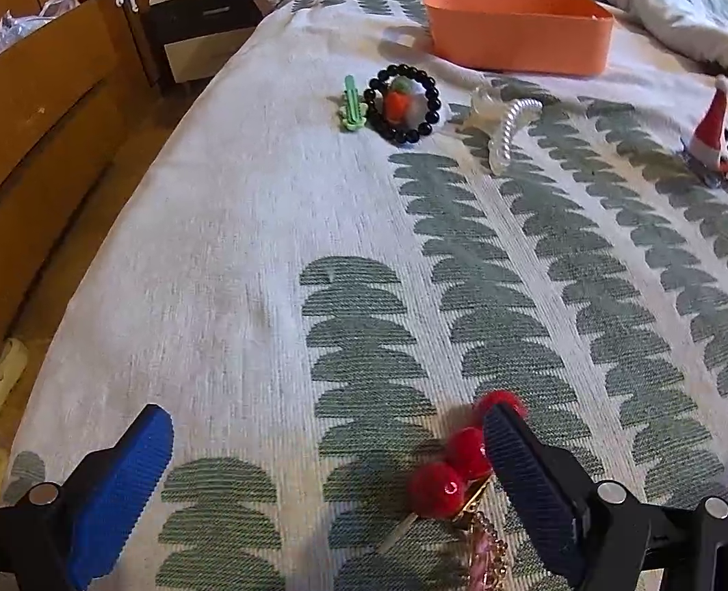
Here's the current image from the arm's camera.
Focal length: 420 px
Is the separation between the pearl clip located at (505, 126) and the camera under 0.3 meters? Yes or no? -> Yes.
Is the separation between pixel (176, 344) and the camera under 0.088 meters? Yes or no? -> No.
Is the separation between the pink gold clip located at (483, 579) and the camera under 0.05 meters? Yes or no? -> No.
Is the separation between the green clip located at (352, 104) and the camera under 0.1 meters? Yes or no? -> No.
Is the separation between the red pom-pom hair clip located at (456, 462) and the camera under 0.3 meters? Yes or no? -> Yes.
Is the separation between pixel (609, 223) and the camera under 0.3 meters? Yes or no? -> Yes.
